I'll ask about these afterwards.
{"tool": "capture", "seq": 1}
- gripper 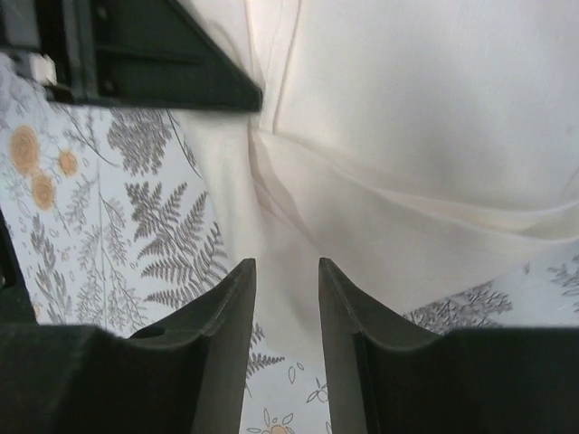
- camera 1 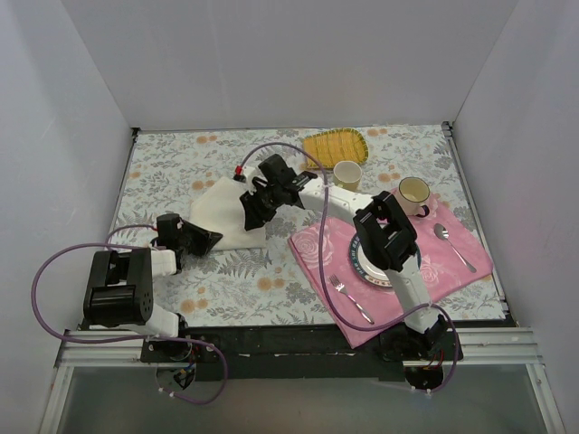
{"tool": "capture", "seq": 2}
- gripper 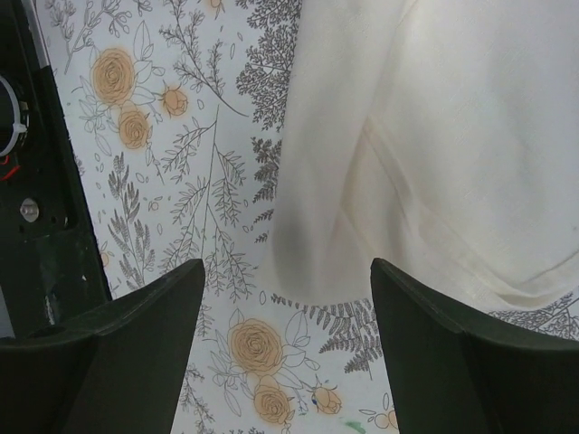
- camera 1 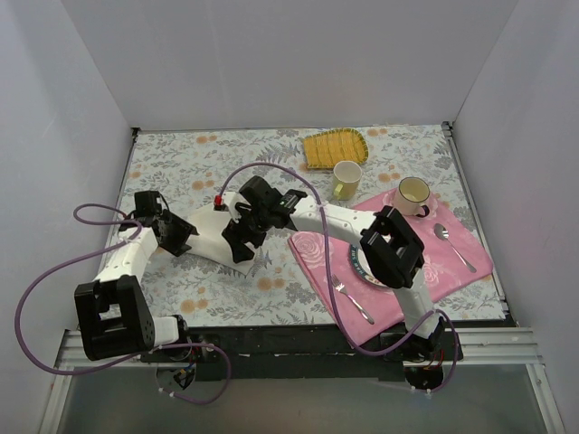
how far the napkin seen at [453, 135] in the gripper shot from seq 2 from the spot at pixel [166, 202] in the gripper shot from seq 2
187mm.
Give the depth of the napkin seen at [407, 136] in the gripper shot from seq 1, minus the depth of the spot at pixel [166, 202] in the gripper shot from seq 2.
-79mm.
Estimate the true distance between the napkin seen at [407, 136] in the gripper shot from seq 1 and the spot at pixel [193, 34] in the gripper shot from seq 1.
114mm.
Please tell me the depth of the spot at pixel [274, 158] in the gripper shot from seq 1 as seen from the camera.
199mm.
